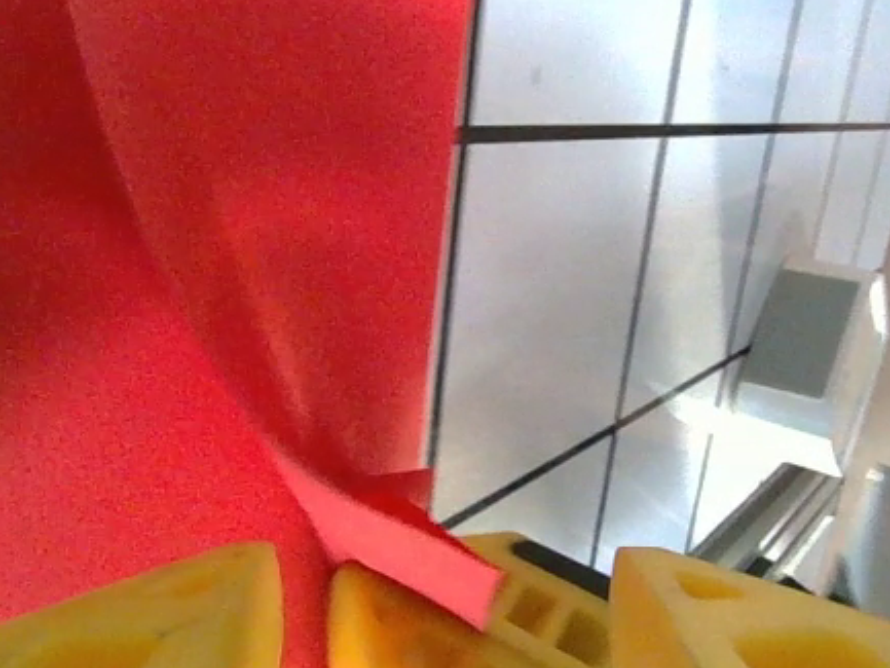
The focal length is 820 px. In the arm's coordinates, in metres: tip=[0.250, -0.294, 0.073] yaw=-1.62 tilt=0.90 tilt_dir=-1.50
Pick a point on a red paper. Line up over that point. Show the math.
Red paper: pixel (190, 245)
Spot straight below the gripper: (140, 414)
Gap right in the image ≈ 0.012 m
Gap up in the image ≈ 0.026 m
Image right, in the arm's axes = (cos(yaw), sin(yaw)) = (cos(-1.62), sin(-1.62)) = (-0.049, -0.999)
Image up, in the arm's axes = (-sin(yaw), cos(yaw)) = (0.999, -0.049)
Move = gap right × image right + gap up × image up = 0.012 × (-0.049, -0.999) + 0.026 × (0.999, -0.049) = (0.025, -0.013) m
Goal = tip + move = (0.250, -0.294) + (0.025, -0.013) = (0.275, -0.307) m
Length of the move = √(0.025² + (-0.013)²) = 0.028 m
Lined up to begin with (within 0.02 m)? 0.028 ≥ 0.02, so no
